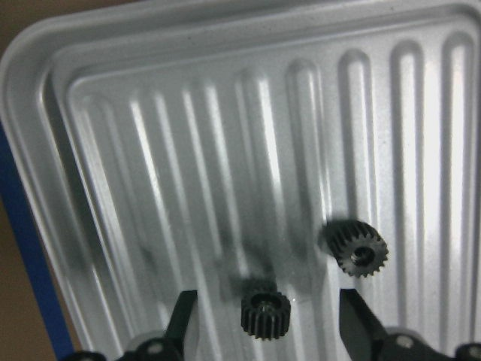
The small dark bearing gear at (266, 308): how wide? Reply in plain English.
Around 2.0 centimeters, I'd say.
